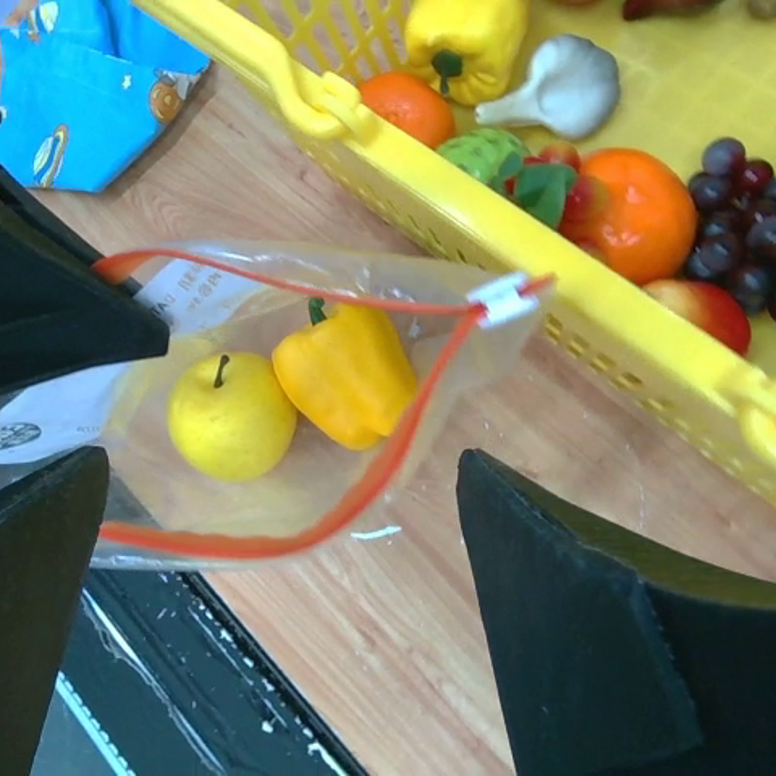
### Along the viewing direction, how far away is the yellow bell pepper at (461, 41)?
36.6 centimeters from the camera.

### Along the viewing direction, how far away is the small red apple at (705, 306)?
31.1 centimeters from the camera.

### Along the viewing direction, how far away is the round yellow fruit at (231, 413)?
36.3 centimeters from the camera.

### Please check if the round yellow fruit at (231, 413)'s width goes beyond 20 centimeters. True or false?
false

